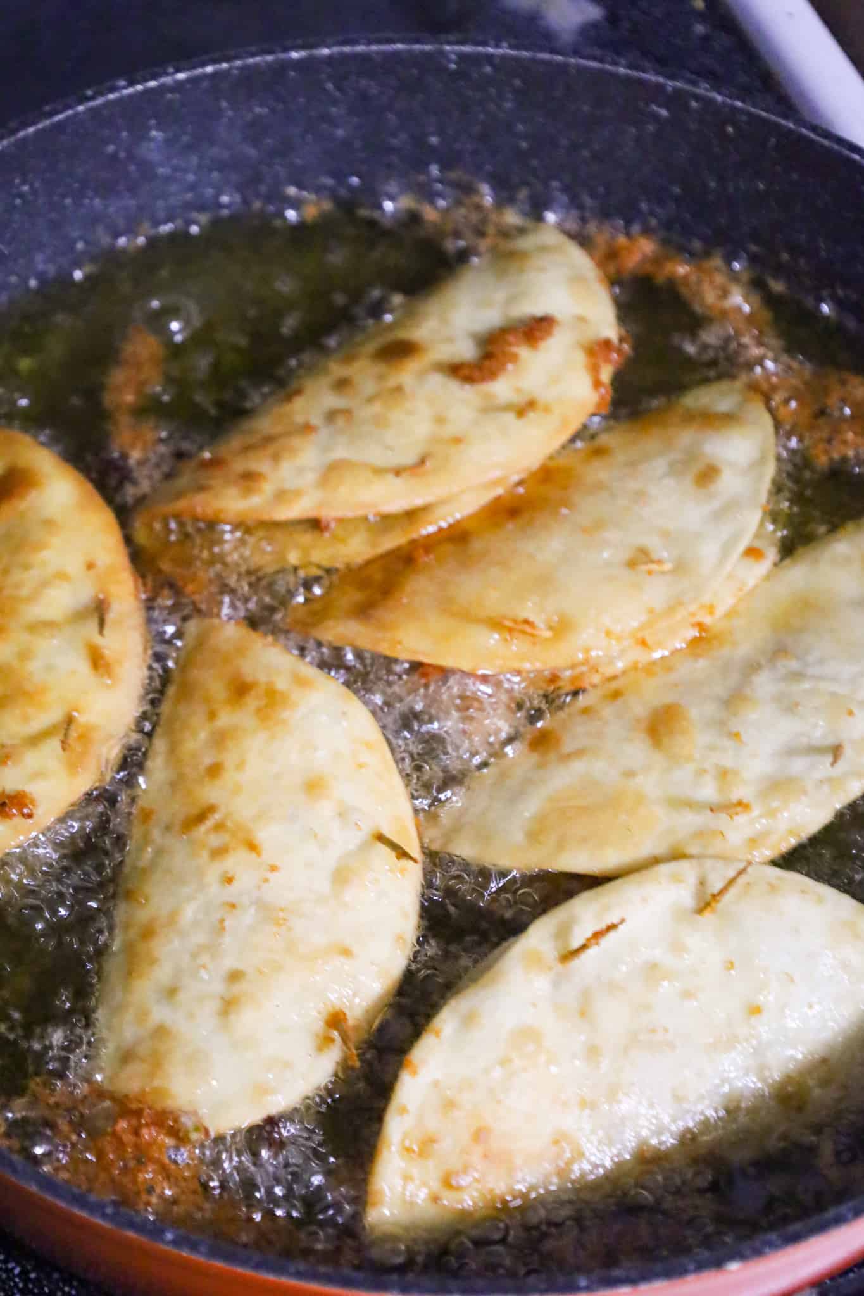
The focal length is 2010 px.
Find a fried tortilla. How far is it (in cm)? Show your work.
Location: (258, 885)
Endpoints: (223, 1130), (289, 656)
Span in the image = sqrt((289 - 223)^2 + (1130 - 656)^2) = 479 px
True span: about 12.5 cm
Depth = focal length * true span / span in the image = 2010 * 12.5 / 479 = 52.5 cm
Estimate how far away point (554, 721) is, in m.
0.565
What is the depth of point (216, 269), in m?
0.678
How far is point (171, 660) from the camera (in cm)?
57.7
